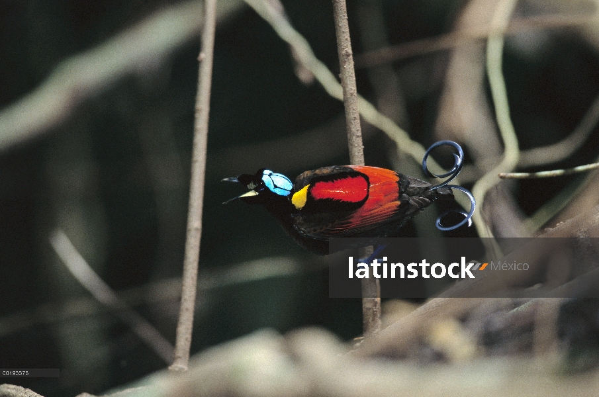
Query: How wide is the red and black bird at (340,202), so I know how far to open the claw?
Result: approx. 62 mm
Query: Estimate how far from the lens the red and black bird at (340,202) is.
Result: approx. 549 mm
